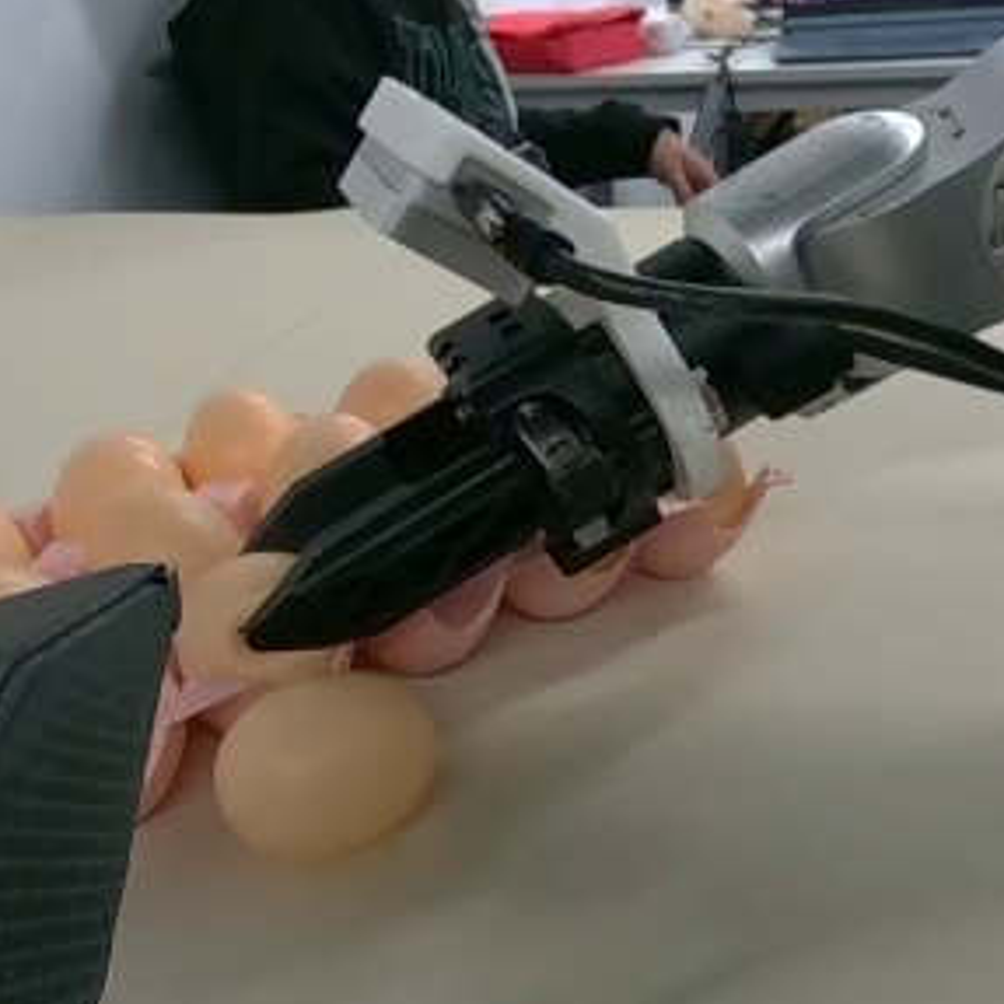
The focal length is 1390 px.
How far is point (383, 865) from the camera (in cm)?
30.3
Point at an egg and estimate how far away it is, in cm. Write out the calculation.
Pixel: (323, 771)
Opposite edges: (217, 797), (434, 742)
Size in the image = sqrt((434 - 217)**2 + (797 - 742)**2) = 224 px
Actual size ~ 4.9 cm
Distance = focal length * actual size / size in the image = 1390 * 4.9 / 224 = 30.4 cm
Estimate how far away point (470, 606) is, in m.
0.340
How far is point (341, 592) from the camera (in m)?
0.301
